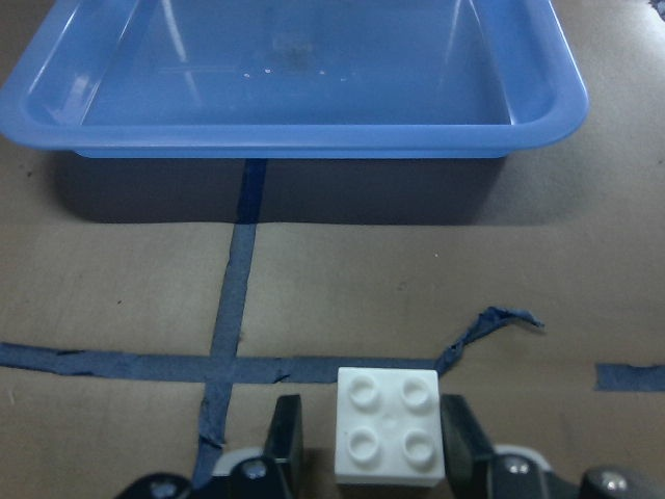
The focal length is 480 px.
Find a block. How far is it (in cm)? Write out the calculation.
Pixel: (389, 444)
Endpoints: (337, 425), (441, 428)
Size in pixels = sqrt((441 - 337)**2 + (428 - 425)**2) = 104 px
Actual size ~ 3.1 cm
Depth = focal length * actual size / size in pixels = 480 * 3.1 / 104 = 14.3 cm
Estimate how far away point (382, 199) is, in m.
0.219
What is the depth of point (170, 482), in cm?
10.6
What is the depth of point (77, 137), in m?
0.199
